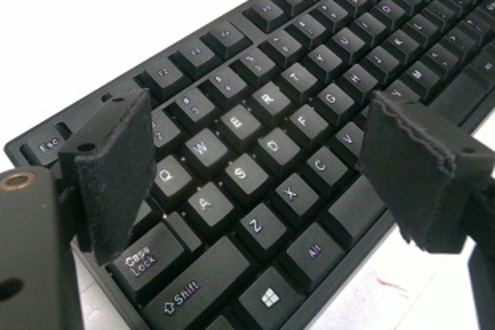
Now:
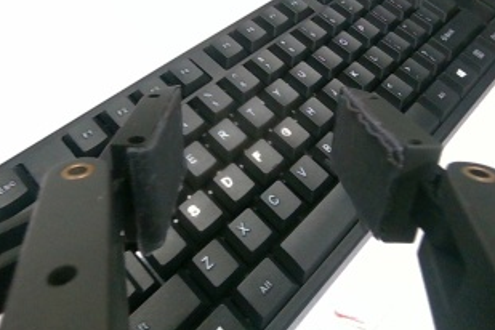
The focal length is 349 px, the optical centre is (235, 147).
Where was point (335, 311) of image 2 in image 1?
[378, 279]
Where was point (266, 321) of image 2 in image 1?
[315, 284]
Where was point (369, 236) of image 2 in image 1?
hidden
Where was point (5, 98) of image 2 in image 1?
[38, 58]
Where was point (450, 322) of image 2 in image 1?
on the gripper
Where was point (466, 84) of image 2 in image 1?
out of view
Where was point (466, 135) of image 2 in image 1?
out of view
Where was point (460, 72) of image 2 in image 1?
out of view
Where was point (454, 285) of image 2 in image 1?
on the gripper
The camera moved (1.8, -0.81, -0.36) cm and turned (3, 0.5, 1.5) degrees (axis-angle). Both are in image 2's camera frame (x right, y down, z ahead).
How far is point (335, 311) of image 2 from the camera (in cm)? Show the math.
In image 1: (378, 279)
Lens distortion: small
With the camera's turn undone = (378, 279) rotated by (-3, -0.5, -1.5) degrees = (381, 296)
Parallax in x = 381 - 335 = 46 px
Pixels from centre = 381 - 235 = 146 px
Depth = (focal length * move right - pixels from centre * move ahead) / parallax = (349 * 1.8 - 146 * (-0.36)) / 46 = (628.2 - (-52.56)) / 46 = 680.76 / 46 = 14.8 cm
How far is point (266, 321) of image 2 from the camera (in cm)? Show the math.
In image 1: (315, 284)
Lens distortion: small
With the camera's turn undone = (315, 284) rotated by (-3, -0.5, -1.5) degrees = (317, 303)
Parallax in x = 317 - 266 = 51 px
Pixels from centre = 317 - 235 = 82 px
Depth = (focal length * move right - pixels from centre * move ahead) / parallax = (349 * 1.8 - 82 * (-0.36)) / 51 = (628.2 - (-29.52)) / 51 = 657.72 / 51 = 12.9 cm
